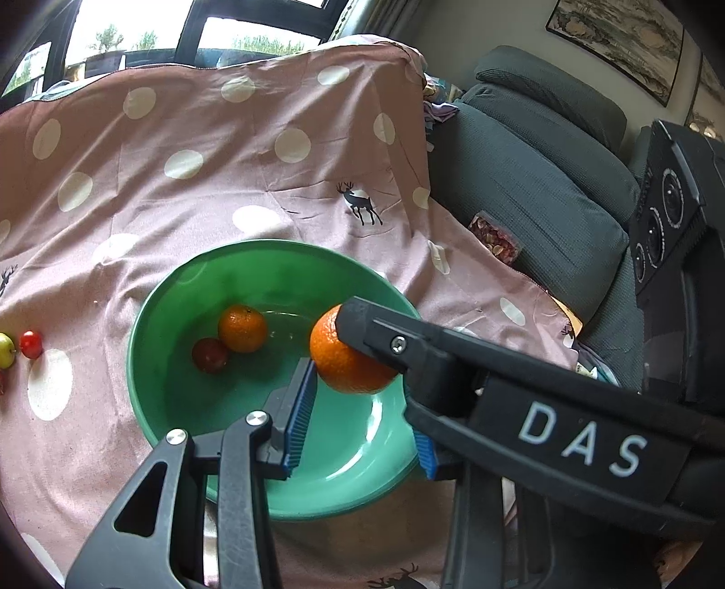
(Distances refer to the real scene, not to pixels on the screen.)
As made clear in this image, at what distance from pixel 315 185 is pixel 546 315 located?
0.518 meters

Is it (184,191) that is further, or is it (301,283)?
(184,191)

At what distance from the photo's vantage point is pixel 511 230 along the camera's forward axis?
1.774 ft

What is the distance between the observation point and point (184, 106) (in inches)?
13.07

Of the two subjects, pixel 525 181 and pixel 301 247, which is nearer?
pixel 301 247

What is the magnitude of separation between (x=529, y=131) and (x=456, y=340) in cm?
86.7

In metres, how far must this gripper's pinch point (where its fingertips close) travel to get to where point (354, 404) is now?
0.103

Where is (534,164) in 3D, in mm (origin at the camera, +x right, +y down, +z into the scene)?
(440, -341, 560)

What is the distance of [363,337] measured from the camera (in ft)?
0.291

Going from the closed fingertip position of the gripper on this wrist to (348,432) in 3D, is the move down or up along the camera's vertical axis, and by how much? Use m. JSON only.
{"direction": "down", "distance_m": 0.072}

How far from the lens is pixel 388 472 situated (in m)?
0.139

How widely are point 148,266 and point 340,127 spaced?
16.08 inches

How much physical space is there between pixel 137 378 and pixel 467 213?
62.8cm

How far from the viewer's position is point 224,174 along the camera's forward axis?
0.381m

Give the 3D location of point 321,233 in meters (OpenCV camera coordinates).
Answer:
(-0.061, -0.090, 0.387)

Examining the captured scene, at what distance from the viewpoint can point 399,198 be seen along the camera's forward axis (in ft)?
1.666

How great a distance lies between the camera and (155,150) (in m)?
0.309

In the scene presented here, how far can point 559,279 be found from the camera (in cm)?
49.7

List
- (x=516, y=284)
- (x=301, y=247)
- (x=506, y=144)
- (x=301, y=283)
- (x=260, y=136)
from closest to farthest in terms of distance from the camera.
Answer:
1. (x=301, y=247)
2. (x=301, y=283)
3. (x=260, y=136)
4. (x=516, y=284)
5. (x=506, y=144)

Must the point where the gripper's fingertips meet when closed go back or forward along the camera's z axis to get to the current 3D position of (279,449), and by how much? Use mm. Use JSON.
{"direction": "back", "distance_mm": 61}

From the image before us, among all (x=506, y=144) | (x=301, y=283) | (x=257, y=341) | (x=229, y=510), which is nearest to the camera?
(x=229, y=510)

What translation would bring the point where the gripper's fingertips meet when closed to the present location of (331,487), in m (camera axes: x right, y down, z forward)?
(-0.022, 0.096, 0.026)

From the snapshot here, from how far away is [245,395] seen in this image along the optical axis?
0.636ft

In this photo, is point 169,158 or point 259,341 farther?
point 169,158

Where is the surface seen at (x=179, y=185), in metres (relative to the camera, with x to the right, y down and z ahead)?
(-0.278, -0.168, 0.328)

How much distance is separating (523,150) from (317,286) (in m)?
0.690

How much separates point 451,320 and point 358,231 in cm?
19.6
